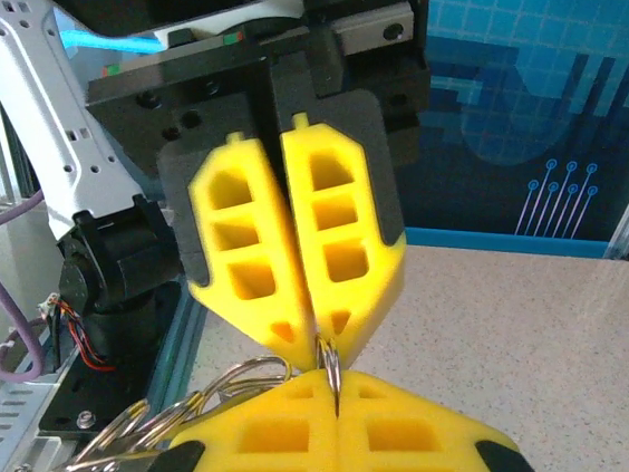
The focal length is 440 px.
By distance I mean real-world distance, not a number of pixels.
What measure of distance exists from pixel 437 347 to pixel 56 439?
14.41 inches

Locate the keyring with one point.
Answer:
(332,364)

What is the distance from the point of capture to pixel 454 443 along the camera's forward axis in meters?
0.062

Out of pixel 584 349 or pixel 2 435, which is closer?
pixel 2 435

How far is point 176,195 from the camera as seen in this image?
11.2cm

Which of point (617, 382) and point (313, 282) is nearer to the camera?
point (313, 282)

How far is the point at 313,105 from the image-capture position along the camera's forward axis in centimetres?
11.0

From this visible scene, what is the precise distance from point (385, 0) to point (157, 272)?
0.980ft

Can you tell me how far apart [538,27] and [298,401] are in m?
0.688

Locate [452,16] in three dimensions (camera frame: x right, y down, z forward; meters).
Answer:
(0.189, -0.301, 0.584)

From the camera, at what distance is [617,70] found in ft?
2.056

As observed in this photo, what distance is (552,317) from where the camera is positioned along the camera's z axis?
0.551 metres

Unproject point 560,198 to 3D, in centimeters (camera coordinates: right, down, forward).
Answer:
(42.1, -6.5, 72.7)

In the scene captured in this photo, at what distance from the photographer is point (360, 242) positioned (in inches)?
4.22

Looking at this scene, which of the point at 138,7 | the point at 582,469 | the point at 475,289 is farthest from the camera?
the point at 475,289

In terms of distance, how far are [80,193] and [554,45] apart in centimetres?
63.7

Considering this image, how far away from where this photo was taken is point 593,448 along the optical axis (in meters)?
0.388

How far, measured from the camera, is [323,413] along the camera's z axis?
0.072m
